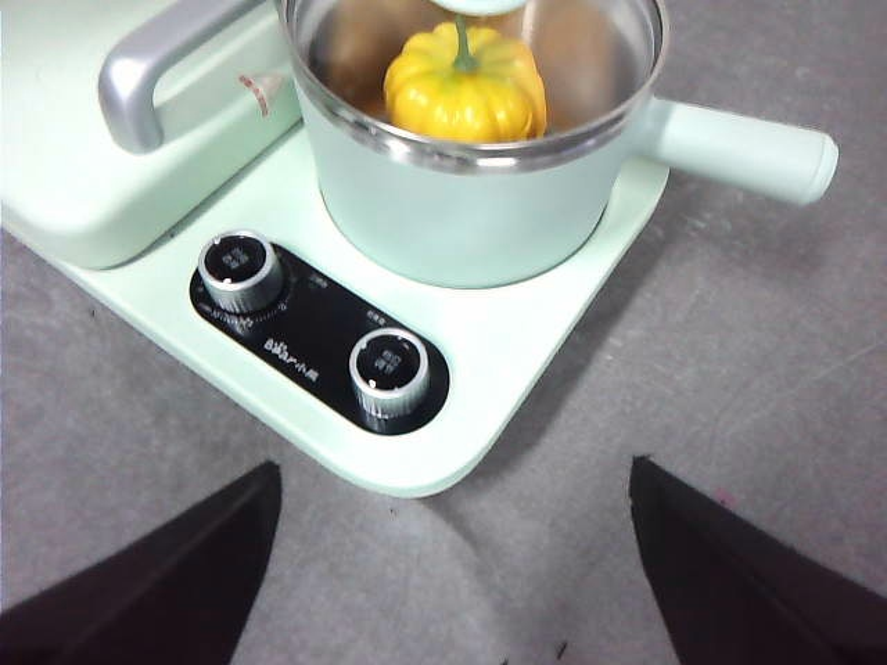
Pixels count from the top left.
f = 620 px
With respect to the lid at <90, 201>, does a rightward slide of the gripper in the camera image move it toward it or away from it?
Answer: away from it
Suppose the lid at <90, 201> moved straight down the image without any sideways drift. Would it end up in the right half of the frame?
Answer: no
